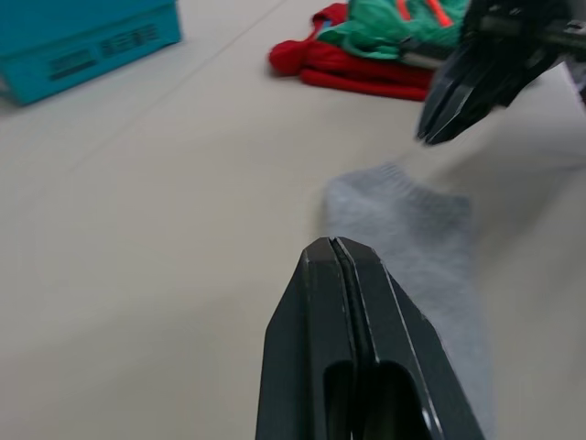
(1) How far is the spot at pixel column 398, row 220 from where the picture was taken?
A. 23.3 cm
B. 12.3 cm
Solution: A
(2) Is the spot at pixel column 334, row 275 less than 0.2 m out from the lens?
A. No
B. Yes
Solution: B
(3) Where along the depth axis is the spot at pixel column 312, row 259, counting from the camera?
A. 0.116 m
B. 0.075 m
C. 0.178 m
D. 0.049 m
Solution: B
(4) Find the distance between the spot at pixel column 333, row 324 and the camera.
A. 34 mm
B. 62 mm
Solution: B
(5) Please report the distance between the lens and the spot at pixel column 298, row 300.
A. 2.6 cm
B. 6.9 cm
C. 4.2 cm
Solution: B
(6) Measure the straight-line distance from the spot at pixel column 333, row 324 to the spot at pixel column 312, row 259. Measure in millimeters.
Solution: 17 mm
